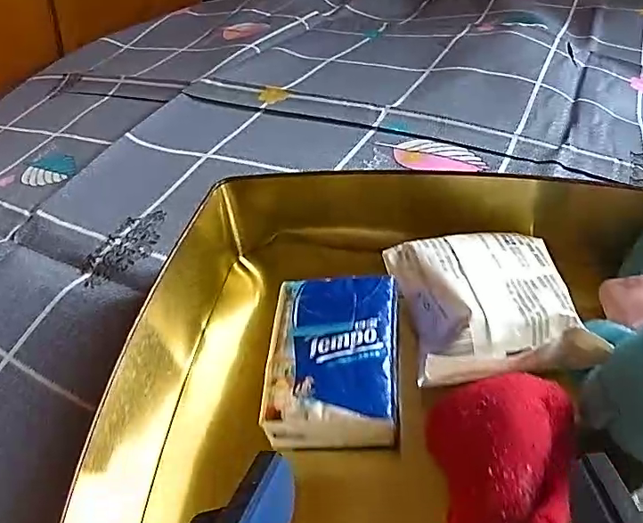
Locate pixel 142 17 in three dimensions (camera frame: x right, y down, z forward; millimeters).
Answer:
(-352, -457, 923)

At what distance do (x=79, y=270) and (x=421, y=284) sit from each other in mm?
215

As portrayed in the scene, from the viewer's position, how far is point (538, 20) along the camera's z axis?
1.873 feet

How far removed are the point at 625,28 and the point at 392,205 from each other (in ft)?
1.69

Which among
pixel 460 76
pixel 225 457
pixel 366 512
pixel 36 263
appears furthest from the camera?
pixel 460 76

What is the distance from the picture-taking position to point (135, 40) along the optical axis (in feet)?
2.14

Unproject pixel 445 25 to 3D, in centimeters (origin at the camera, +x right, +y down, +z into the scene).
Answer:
(13.4, -28.1, 59.1)

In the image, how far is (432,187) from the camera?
275 millimetres

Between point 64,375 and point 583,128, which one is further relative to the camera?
point 583,128

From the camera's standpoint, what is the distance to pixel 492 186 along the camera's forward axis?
26.7 cm

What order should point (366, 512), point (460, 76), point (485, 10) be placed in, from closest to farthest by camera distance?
point (366, 512) → point (460, 76) → point (485, 10)

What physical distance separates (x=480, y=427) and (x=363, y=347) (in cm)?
5.8

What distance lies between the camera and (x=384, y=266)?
290mm

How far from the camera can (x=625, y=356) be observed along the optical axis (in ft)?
0.57

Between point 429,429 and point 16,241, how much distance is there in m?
0.32

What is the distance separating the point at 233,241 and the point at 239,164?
10.7 cm

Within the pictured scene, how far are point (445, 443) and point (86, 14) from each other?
0.91 m

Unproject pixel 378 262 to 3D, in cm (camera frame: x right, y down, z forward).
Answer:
(3.1, 0.1, 29.3)

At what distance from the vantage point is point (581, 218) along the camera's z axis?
0.27 metres

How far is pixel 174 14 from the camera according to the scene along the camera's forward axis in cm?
71.2

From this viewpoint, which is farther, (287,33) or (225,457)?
(287,33)

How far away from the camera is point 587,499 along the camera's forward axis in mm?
92

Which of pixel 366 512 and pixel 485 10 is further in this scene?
pixel 485 10
